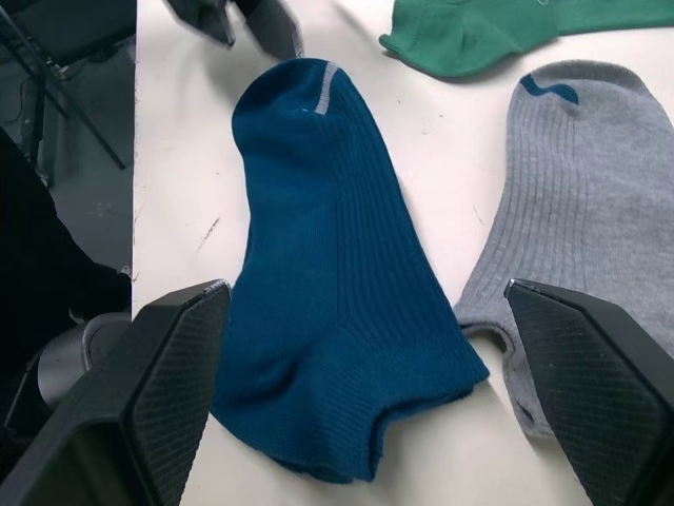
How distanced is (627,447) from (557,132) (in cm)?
18.4

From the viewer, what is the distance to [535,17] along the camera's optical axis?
25.8cm

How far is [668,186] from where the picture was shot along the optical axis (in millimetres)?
174

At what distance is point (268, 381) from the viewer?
0.148 m

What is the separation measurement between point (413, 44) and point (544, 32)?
0.271 ft

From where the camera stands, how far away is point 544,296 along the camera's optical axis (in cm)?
8.7

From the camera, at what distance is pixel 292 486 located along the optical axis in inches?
5.40

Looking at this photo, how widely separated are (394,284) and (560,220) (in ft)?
0.255

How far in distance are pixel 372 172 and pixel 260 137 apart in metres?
0.073

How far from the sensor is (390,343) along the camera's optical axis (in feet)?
0.496

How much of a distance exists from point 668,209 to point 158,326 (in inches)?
7.54

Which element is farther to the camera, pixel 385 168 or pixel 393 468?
pixel 385 168

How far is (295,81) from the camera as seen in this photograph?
22.9cm

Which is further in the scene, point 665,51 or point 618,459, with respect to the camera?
point 665,51

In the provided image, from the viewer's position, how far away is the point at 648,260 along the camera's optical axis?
15.8 cm

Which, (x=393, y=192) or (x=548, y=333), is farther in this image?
(x=393, y=192)

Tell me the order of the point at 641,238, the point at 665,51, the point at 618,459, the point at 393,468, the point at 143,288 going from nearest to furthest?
the point at 618,459, the point at 393,468, the point at 641,238, the point at 143,288, the point at 665,51

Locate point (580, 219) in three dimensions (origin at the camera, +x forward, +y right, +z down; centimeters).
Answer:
(17.1, 10.2, -1.3)

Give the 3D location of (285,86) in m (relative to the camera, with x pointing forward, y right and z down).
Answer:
(0.231, -0.029, -0.092)

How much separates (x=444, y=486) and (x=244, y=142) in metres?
0.190

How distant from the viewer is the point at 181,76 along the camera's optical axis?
1.014ft

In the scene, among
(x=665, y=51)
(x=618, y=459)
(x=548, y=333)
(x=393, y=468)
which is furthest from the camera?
(x=665, y=51)

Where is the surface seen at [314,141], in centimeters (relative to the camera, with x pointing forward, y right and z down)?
(20.6, -1.1, -5.5)
